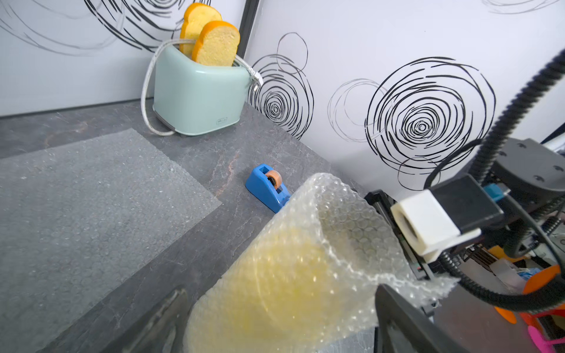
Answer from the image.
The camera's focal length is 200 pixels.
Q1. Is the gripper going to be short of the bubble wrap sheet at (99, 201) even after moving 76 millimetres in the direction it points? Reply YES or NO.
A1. YES

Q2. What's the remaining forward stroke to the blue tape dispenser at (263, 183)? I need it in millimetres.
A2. 310 millimetres

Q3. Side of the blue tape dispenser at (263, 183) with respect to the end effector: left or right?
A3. left

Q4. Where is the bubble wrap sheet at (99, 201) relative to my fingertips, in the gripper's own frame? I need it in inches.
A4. left by 10.8 inches, then down by 3.0 inches, then forward by 7.4 inches

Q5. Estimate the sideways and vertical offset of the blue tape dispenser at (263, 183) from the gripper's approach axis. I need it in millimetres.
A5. left by 35 millimetres, then down by 111 millimetres

